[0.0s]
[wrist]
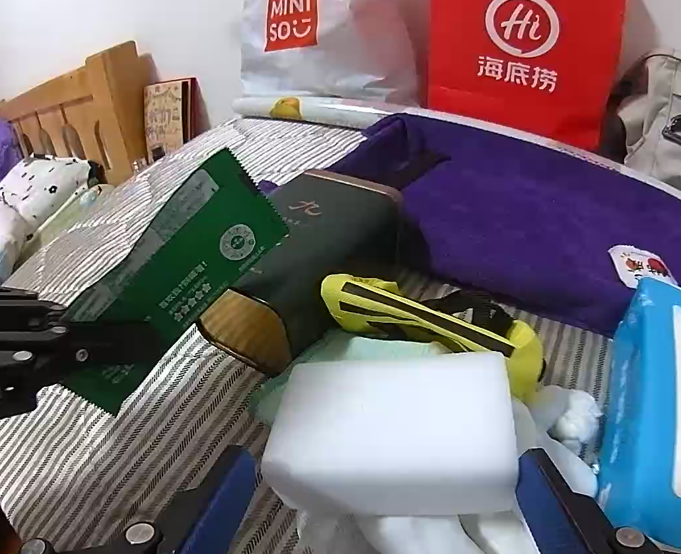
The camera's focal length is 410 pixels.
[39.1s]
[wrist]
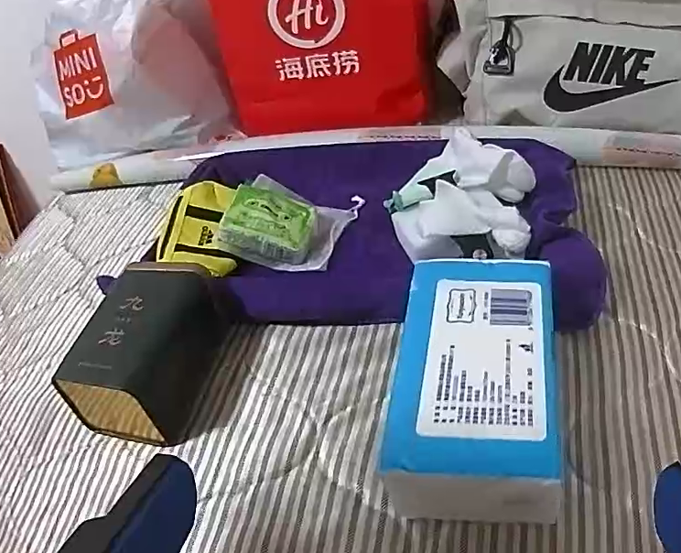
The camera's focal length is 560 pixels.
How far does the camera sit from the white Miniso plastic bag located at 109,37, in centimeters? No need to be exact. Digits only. 56
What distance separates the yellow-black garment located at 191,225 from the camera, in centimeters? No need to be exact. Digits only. 49
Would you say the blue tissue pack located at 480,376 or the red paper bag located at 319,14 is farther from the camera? red paper bag
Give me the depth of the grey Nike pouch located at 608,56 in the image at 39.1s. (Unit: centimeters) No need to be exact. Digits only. 48
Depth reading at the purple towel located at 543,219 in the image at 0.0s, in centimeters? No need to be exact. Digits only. 32
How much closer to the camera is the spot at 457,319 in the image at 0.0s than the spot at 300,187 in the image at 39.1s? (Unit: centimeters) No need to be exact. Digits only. 40
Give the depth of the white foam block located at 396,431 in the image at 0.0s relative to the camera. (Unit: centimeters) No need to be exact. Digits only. 12
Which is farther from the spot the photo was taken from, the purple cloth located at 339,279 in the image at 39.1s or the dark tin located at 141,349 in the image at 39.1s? purple cloth
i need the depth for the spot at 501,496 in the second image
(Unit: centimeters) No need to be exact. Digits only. 25
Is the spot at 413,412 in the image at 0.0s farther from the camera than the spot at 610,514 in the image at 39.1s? no
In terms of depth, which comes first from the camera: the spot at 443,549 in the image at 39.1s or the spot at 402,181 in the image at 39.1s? spot at 443,549 in the image at 39.1s
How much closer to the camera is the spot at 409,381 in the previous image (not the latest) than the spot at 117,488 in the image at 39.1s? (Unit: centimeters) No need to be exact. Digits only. 21
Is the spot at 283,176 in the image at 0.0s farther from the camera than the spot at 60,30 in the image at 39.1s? no
